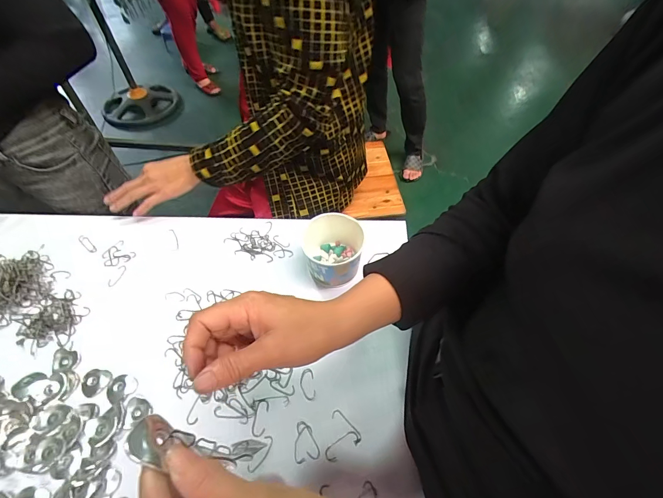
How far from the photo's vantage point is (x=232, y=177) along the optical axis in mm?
599

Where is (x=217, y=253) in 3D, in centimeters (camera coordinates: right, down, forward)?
(-19.1, 0.7, 57.1)

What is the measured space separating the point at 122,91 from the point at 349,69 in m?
2.324

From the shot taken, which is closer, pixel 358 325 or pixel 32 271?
pixel 358 325

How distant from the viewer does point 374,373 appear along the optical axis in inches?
17.03

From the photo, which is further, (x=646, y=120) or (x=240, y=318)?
(x=240, y=318)

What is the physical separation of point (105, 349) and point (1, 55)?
0.474 meters

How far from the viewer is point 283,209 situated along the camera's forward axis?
702mm

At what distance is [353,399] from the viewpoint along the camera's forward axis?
0.425m

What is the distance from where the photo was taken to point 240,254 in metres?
0.569

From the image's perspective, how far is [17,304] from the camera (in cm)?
51.1

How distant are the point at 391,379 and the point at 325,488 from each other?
139mm

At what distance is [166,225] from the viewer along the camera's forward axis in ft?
1.996

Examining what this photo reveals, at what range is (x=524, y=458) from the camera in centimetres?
23.0

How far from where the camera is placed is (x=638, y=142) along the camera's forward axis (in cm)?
16.2

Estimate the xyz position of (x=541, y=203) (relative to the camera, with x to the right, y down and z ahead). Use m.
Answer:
(0.125, -0.027, 0.202)

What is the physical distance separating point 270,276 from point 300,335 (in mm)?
311

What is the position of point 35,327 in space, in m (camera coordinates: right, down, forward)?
(-0.428, 0.113, 0.492)

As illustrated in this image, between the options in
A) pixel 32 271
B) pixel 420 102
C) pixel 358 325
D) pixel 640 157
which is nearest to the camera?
pixel 640 157

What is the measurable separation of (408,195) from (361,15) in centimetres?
132.7

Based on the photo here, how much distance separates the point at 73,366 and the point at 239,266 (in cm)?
25.5

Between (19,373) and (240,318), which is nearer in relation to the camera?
(240,318)

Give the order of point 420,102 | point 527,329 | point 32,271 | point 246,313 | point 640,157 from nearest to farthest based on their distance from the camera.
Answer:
point 640,157
point 527,329
point 246,313
point 32,271
point 420,102
